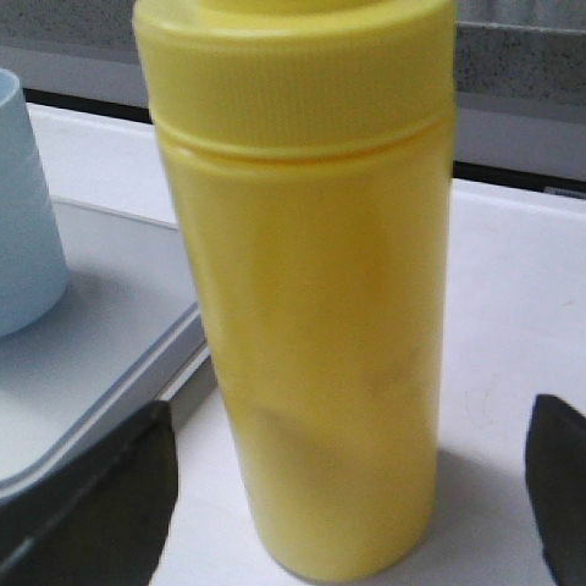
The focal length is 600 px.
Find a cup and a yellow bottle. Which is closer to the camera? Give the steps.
Cup: at (16, 275), depth ≈ 21.7 cm
Yellow bottle: at (303, 112), depth ≈ 9.6 cm
Comparison: 9.6 < 21.7
Answer: yellow bottle
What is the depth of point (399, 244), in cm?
12.0
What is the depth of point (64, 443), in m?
0.194
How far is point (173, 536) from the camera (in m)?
0.106
